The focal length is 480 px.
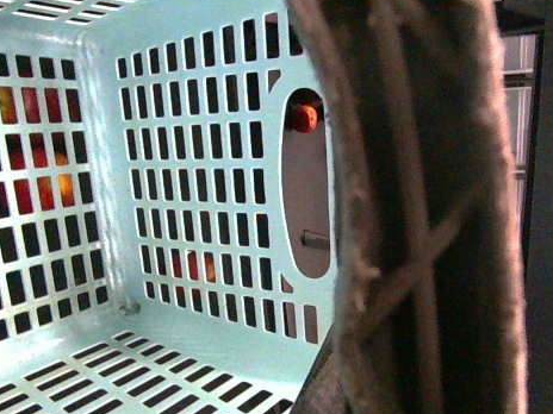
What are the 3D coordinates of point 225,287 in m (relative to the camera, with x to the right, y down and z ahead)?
(-0.034, 0.054, 0.322)

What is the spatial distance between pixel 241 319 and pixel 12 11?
0.749 feet

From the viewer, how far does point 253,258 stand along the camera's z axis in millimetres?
304

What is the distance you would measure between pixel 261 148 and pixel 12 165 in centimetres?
15.3

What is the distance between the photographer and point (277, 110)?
0.274 m

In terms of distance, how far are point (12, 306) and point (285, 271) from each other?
6.86 inches

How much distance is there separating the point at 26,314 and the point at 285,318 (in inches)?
6.62

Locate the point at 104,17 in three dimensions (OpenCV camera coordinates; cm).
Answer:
(-10.7, -11.9, 31.4)

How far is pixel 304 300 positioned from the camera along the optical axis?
0.286 m

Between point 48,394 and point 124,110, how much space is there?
191mm

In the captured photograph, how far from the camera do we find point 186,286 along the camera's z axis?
13.53 inches

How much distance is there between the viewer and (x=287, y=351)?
0.973ft

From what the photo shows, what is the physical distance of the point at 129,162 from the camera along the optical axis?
0.344 metres

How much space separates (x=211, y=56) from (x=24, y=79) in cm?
11.5

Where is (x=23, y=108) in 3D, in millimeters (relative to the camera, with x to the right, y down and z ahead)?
(-155, -60, 307)

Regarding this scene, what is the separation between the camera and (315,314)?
0.929 feet

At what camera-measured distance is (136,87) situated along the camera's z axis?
32.9 centimetres

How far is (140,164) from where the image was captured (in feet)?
1.117
